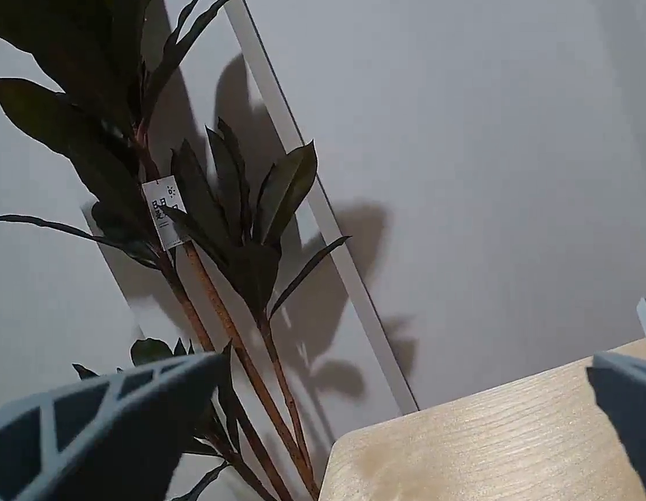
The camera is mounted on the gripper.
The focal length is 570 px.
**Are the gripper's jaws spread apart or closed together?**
Spread apart

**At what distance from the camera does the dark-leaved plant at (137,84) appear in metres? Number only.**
1.03

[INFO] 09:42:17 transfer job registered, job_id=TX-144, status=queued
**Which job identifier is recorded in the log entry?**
The recorded job identifier is TX-144.

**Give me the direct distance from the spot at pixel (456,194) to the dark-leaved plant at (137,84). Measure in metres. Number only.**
0.77

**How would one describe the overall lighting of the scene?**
Rather dim

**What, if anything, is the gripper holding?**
The gripper does not appear to be holding anything.

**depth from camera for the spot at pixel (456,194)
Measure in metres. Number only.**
1.38

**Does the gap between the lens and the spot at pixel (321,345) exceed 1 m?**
yes

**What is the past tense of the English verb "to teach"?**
Taught

